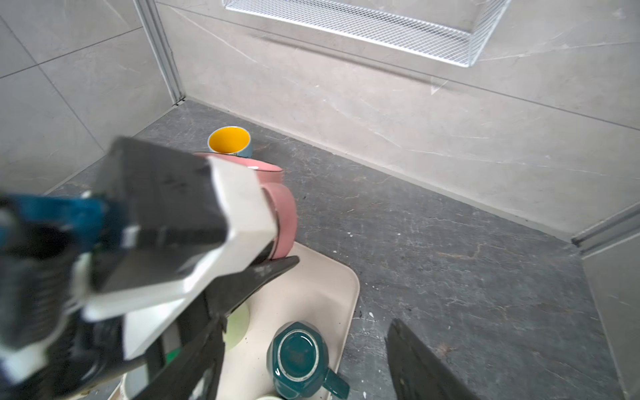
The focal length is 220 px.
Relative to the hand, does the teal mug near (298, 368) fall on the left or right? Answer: Left, judging by the image.
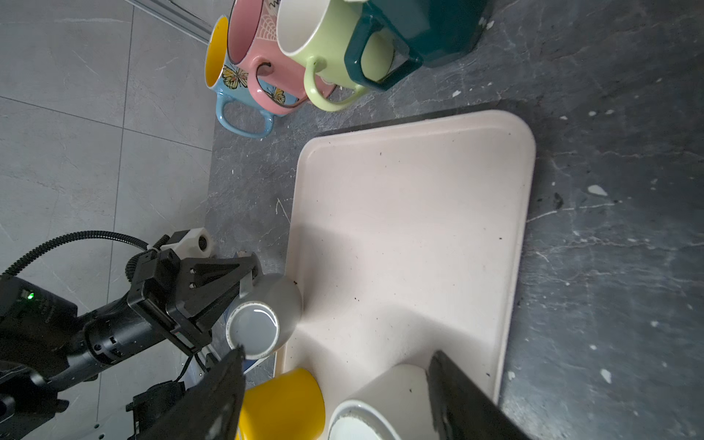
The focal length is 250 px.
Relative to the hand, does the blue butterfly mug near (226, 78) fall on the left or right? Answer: Left, judging by the image.
